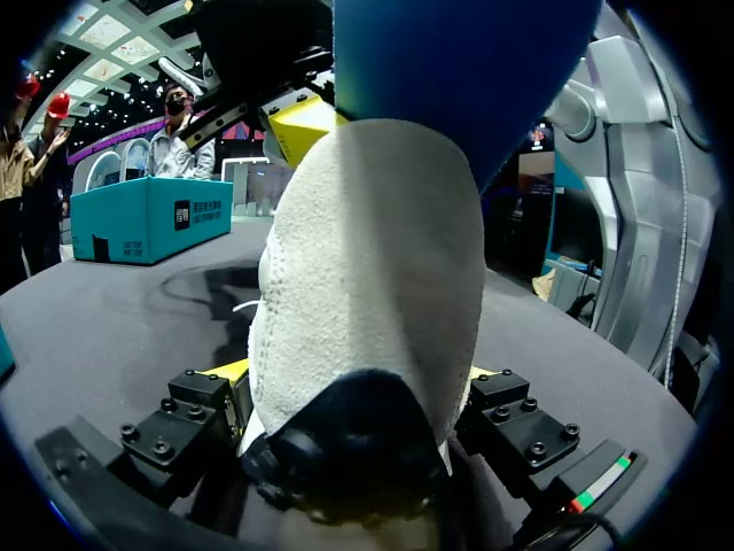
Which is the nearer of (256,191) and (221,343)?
(221,343)

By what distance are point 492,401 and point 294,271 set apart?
73mm

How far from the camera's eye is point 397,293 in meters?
0.05

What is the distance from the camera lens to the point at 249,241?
1.669ft

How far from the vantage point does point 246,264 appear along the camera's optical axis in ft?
1.14

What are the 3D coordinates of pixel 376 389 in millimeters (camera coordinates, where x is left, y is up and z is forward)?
(-4, -24, 48)

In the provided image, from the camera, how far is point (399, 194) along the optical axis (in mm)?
51

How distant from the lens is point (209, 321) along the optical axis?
180 millimetres

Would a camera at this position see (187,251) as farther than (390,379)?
Yes

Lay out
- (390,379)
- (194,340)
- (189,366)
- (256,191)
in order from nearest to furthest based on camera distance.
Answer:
(390,379), (189,366), (194,340), (256,191)

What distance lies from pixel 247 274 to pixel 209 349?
0.17 meters

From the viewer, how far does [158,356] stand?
0.12 meters

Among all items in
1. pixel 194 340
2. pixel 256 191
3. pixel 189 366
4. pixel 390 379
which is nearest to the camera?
pixel 390 379

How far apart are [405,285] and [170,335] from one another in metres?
0.19

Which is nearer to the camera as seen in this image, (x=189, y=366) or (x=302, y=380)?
(x=302, y=380)

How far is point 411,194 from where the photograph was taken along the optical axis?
5.1cm

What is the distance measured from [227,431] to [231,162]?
20.504ft

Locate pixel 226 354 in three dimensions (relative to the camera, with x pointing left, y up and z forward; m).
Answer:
(0.092, -0.055, 0.145)

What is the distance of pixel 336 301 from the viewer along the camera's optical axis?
0.170ft

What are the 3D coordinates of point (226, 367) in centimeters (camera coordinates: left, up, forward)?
(5.5, -3.9, 8.5)

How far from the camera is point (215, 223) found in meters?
0.51

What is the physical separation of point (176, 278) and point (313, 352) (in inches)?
12.28

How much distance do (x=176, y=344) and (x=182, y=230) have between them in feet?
1.10
